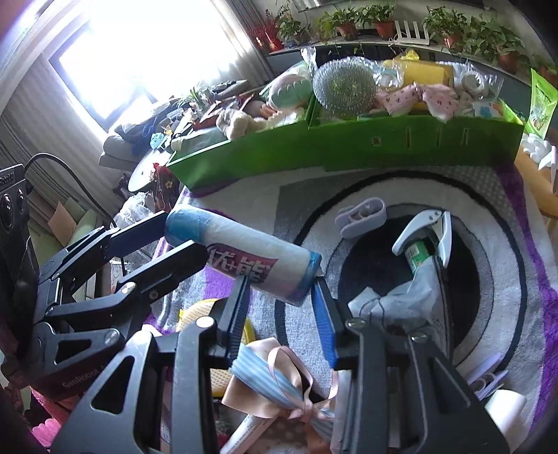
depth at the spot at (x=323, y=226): 218 mm
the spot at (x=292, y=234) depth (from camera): 229 mm
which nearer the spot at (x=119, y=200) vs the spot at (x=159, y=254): The spot at (x=159, y=254)
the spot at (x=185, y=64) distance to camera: 1700 mm
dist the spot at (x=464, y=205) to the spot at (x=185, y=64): 2679 mm
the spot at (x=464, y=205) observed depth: 159 mm
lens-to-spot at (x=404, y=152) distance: 200 mm
